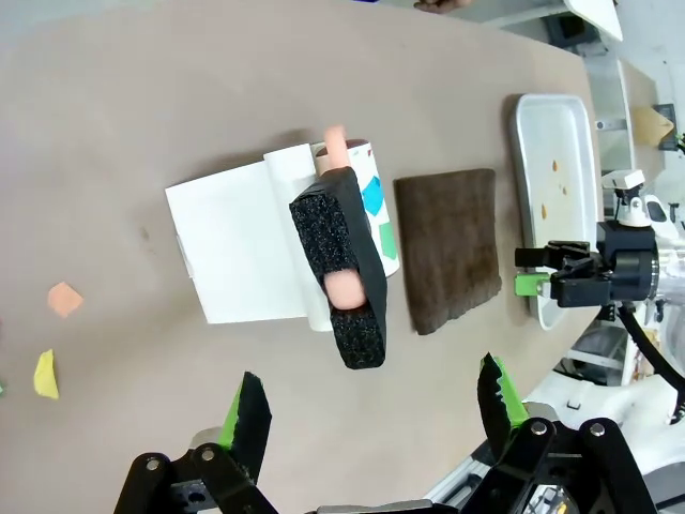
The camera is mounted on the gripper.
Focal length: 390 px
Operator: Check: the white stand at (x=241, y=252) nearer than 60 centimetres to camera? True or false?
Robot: True.
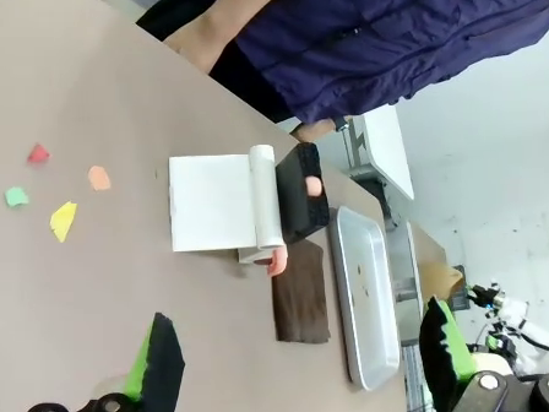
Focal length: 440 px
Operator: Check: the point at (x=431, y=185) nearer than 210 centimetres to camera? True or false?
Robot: False.
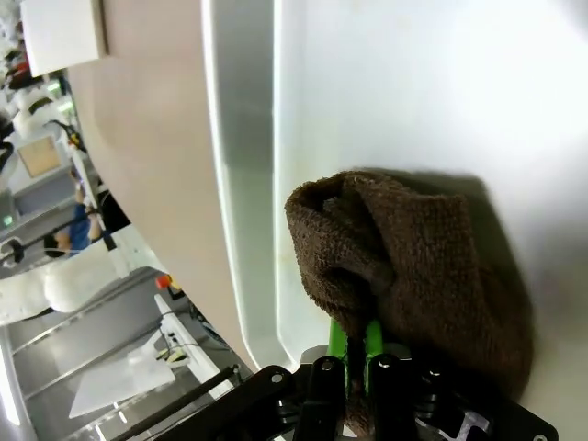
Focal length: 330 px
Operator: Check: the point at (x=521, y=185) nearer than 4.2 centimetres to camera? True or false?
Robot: False.
